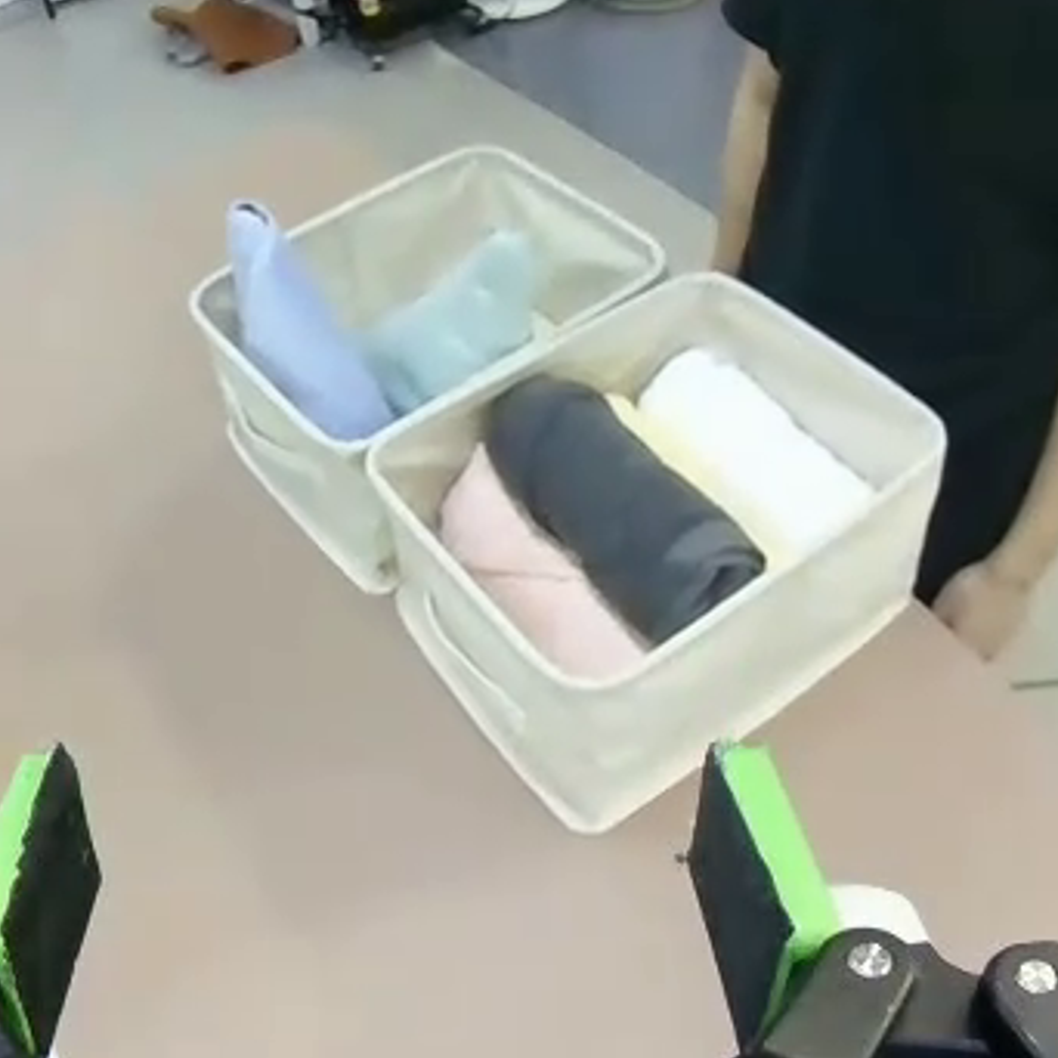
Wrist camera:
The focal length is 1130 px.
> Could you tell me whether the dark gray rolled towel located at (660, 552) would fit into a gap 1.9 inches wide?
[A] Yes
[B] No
B
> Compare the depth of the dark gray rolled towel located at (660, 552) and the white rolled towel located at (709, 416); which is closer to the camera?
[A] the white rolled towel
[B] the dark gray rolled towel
B
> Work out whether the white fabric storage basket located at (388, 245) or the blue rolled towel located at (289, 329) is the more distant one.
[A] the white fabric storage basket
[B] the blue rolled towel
A
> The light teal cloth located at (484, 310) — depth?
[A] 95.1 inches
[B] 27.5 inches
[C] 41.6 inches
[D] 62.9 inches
B
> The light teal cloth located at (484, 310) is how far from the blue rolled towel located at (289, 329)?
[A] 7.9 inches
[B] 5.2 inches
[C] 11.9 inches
B
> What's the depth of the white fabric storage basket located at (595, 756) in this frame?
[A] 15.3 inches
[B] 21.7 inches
B
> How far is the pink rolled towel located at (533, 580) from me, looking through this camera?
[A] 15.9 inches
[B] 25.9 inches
B
